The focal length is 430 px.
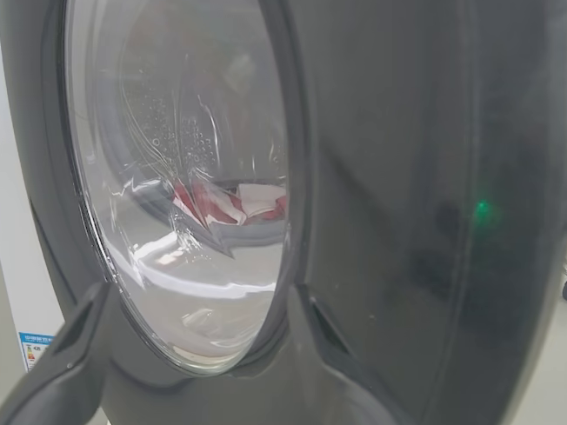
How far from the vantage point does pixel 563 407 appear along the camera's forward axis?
0.817 m

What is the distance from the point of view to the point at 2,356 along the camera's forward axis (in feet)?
2.187

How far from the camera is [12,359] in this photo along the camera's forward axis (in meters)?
0.661

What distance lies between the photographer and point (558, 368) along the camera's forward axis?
0.920 metres

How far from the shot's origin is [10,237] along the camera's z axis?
1.561 feet

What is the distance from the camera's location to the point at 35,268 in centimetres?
49.3

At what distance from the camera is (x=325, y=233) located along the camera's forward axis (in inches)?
4.75
